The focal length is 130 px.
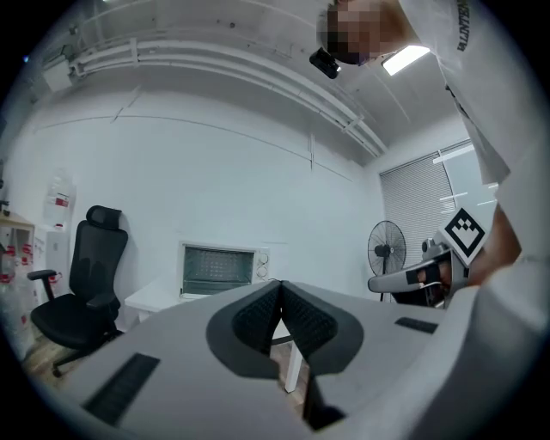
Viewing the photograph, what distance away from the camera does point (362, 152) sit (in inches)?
89.08

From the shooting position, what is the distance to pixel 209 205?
102.3 centimetres

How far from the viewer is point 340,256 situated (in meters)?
1.584

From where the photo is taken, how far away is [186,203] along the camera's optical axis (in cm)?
94.0

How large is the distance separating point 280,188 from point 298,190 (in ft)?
0.755

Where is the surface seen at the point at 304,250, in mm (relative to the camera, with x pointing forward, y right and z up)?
(1357, 292, -356)

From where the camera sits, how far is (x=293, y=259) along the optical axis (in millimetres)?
1283

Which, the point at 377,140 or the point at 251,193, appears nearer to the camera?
the point at 251,193

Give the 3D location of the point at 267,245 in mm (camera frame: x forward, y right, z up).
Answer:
(1193, -92, -261)

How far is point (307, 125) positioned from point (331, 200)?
1246mm

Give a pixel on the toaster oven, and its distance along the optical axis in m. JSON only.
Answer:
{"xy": [223, 268], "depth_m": 0.751}

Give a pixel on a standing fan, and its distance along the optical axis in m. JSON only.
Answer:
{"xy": [388, 250], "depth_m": 1.343}

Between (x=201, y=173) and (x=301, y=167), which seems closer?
(x=201, y=173)

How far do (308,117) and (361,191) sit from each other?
1585 millimetres

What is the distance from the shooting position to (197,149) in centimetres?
103.0

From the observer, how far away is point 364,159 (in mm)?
2206

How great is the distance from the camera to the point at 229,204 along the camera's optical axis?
43.44 inches

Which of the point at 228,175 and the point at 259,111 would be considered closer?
the point at 228,175

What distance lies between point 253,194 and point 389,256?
1854 mm
